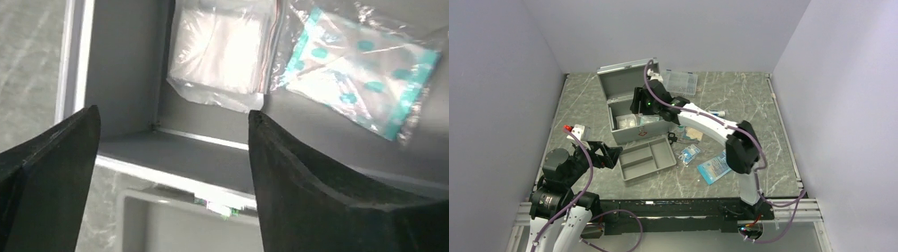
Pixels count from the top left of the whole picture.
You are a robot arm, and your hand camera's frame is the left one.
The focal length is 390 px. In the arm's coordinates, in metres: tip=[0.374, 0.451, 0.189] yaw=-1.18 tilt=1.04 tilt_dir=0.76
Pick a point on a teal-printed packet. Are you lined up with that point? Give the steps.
Teal-printed packet: pixel (358, 71)
Where the gripper would land if it went straight down: (297, 106)
Offset right in the picture: about 0.045 m
Offset up in the picture: about 0.026 m
Picture right, in the arm's axes = (cos(yaw), sin(yaw)) = (cos(-1.18), sin(-1.18)) = (0.381, -0.925)
Picture up, in the arm's axes = (-sin(yaw), cos(yaw)) = (0.925, 0.381)
Move = offset right * picture right + offset up * picture up = 0.045 * (0.381, -0.925) + 0.026 * (0.925, 0.381) = (0.041, -0.032) m
New position = tip + move = (0.374, 0.451) + (0.041, -0.032) = (0.415, 0.419) m
Length of the move = sqrt(0.041^2 + (-0.032)^2) = 0.052 m
Lined up (within 0.02 m)? 0.052 >= 0.02, so no
